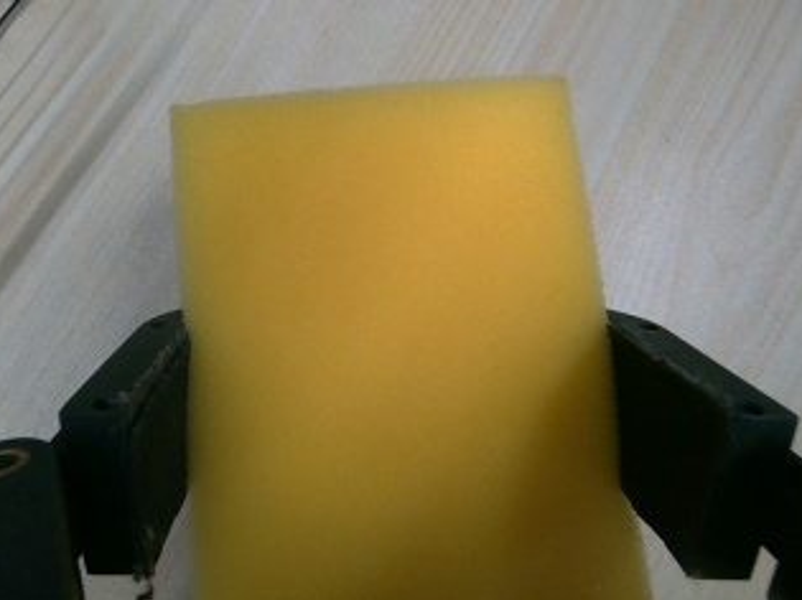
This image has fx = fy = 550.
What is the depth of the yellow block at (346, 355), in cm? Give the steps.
True span ~ 6.3 cm
Edge pixels: (192, 363), (604, 342)
Span in pixels = sqrt((604 - 192)**2 + (363 - 342)**2) = 413 px
Distance from the camera = focal length * true span / span in pixels = 550 * 6.3 / 413 = 8.4 cm
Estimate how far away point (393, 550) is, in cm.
7.7
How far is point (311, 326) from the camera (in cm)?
7.9
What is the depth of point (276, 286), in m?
0.08
